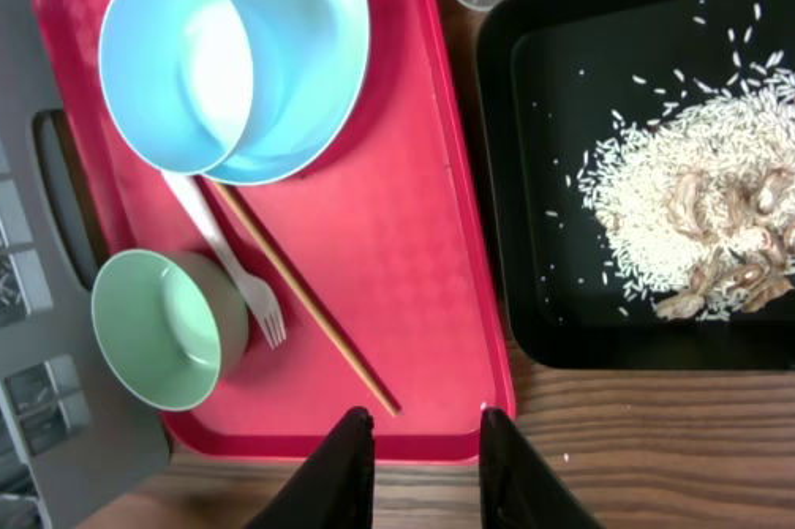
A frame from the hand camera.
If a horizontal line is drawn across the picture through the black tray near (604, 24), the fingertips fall below it.
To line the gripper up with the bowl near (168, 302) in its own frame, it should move 20.6 centimeters to the left and 14.1 centimeters down.
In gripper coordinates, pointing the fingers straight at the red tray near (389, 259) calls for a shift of 2.4 centimeters to the left and 7.6 centimeters down.
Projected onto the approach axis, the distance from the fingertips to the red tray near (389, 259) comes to 22.5 centimeters.
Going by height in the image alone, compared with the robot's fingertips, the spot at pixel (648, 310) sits higher.
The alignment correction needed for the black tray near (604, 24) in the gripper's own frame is 9.0 centimeters to the right and 6.5 centimeters up.
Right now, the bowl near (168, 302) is 37.3 centimeters from the gripper tips.
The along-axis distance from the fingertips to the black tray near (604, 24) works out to 21.1 centimeters.
